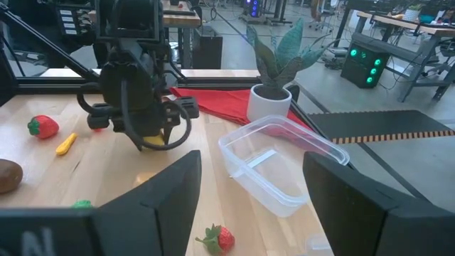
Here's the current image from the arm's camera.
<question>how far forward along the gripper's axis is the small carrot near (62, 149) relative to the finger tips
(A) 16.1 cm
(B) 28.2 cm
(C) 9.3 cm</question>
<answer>(B) 28.2 cm</answer>
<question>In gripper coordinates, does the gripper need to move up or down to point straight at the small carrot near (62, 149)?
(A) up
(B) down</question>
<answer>(B) down</answer>
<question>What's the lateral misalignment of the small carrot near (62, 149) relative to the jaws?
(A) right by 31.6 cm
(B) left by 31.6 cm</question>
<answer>(B) left by 31.6 cm</answer>
